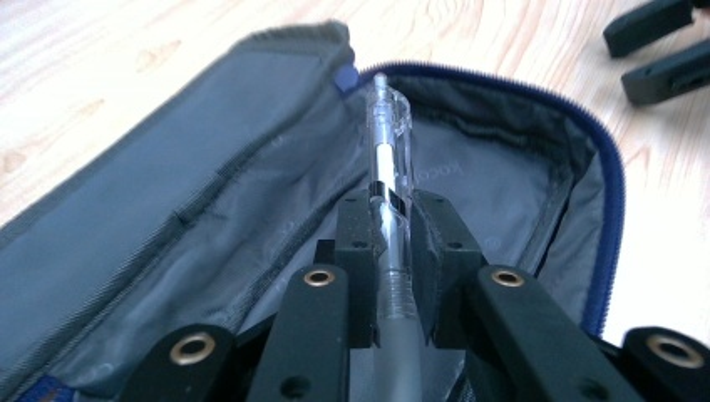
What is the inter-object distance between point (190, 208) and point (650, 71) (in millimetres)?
230

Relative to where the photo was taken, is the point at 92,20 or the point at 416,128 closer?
the point at 416,128

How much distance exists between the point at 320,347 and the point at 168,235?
3.89 inches

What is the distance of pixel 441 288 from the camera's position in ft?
0.25

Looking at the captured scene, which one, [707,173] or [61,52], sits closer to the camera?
[707,173]

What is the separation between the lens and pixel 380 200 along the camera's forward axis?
0.11 m

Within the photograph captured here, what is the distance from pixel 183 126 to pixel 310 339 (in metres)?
0.16

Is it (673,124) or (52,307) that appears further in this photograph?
(673,124)

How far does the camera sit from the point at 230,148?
0.15 m

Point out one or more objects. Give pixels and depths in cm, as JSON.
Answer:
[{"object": "open pencil case", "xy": [468, 180], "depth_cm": 17.0}]

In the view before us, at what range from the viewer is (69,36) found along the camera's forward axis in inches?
10.49

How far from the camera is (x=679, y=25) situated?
21.1 centimetres

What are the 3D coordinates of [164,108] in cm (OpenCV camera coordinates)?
(-10.4, -5.1, 19.8)

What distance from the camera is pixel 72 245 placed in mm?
146

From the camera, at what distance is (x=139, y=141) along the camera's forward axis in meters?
0.18

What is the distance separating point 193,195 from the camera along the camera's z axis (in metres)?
0.13

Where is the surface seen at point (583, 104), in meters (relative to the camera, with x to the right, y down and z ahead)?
(0.133, -0.056, 0.210)

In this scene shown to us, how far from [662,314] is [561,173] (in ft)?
0.23
